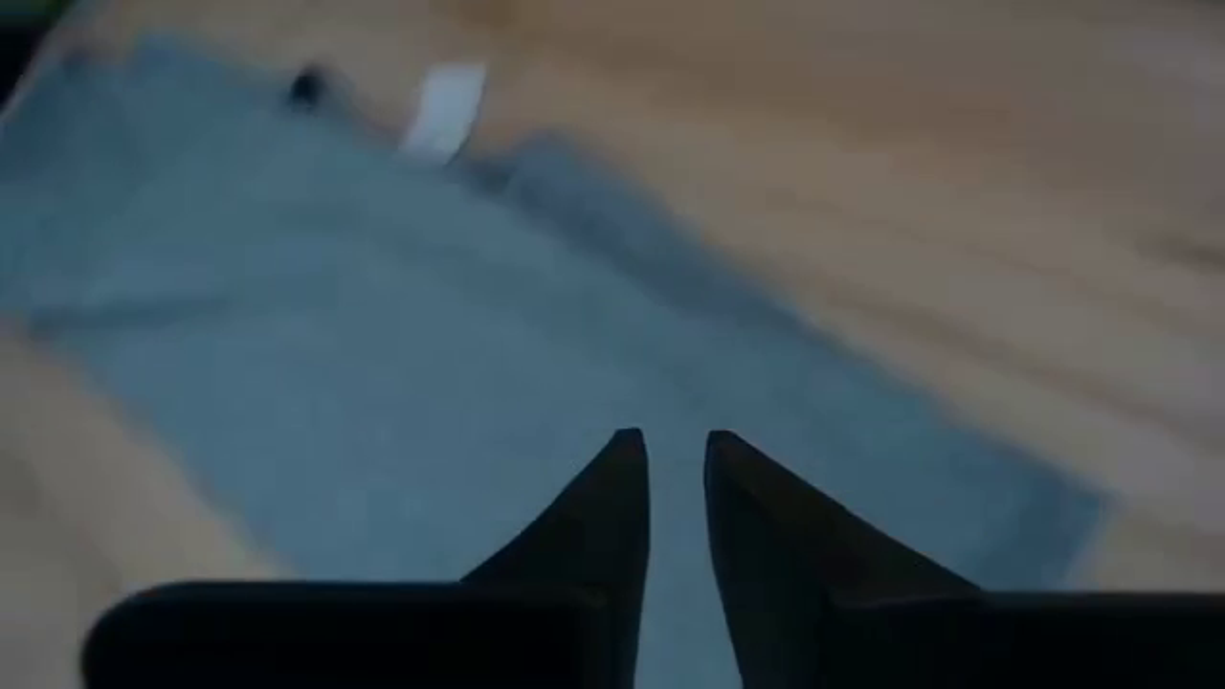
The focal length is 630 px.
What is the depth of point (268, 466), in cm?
29.2
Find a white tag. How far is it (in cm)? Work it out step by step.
Position in the image: (448, 106)
Opposite edges: (428, 159), (463, 64)
Span in the image = √((463 - 428)² + (159 - 64)²) = 101 px
Actual span ≈ 5.1 cm
Distance from the camera = focal length × actual span / span in the image = 630 × 5.1 / 101 = 31.8 cm
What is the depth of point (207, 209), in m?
0.353
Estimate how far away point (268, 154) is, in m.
0.344
